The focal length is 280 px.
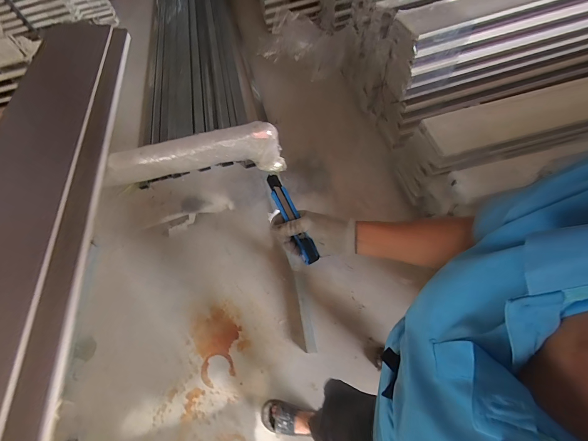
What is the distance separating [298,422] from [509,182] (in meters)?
1.231

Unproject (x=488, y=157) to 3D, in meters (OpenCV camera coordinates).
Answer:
(0.836, -0.269, 1.195)

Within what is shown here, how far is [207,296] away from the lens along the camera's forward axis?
1436mm

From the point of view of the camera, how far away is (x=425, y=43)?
118.6 centimetres

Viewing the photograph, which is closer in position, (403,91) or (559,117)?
(559,117)

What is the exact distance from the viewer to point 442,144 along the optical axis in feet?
3.769

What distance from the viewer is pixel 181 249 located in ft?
5.107

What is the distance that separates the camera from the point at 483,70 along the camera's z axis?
1.356 meters

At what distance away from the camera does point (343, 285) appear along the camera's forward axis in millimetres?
1390

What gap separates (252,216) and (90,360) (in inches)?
42.10

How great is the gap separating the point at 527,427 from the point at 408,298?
4.129ft

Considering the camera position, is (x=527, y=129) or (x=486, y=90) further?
(x=486, y=90)

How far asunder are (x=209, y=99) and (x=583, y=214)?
2.425 metres

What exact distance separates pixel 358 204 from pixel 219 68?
1.861 m

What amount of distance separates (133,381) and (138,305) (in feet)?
1.146

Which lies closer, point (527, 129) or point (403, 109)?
point (527, 129)

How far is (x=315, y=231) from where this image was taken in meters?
0.439

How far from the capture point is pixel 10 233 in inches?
19.67

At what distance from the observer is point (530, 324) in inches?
7.11

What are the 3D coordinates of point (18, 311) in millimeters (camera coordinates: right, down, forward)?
(-470, 155, 474)

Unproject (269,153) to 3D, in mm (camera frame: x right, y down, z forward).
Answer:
(-63, -169, 698)
